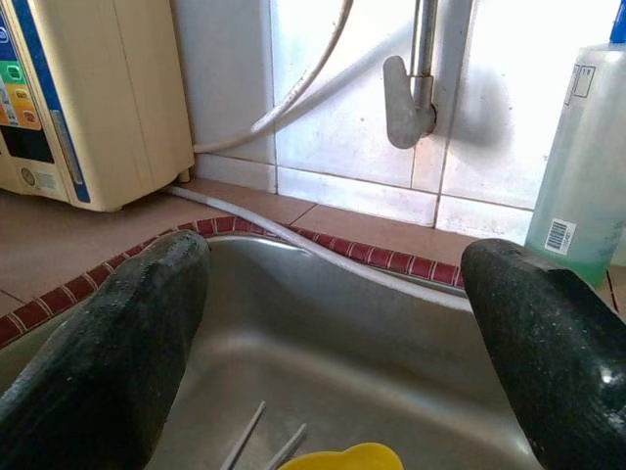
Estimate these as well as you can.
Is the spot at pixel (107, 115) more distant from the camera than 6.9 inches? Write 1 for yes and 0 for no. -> 1
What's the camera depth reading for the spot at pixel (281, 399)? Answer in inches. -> 15.8 inches.
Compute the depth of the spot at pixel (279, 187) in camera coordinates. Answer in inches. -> 18.7 inches.
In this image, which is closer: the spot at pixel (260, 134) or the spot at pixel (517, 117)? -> The spot at pixel (517, 117).
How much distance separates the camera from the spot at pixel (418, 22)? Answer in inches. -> 12.1 inches.
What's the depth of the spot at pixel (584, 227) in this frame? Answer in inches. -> 11.0 inches.
